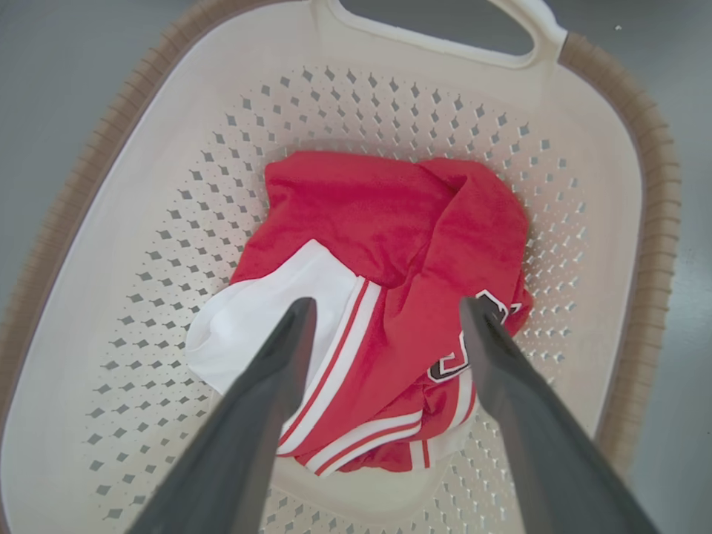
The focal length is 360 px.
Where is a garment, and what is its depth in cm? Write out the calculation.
Position in the image: (388, 238)
Opposite edges: (295, 457), (435, 160)
Size in pixels = sqrt((435 - 295)^2 + (457 - 160)^2) = 328 px
Actual size ≈ 22.1 cm
Distance from the camera = focal length * actual size / size in pixels = 360 * 22.1 / 328 = 24.3 cm
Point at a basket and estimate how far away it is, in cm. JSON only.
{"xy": [236, 97], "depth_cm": 20.4}
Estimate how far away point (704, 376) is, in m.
0.287
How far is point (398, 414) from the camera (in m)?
0.229
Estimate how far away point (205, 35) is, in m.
0.169
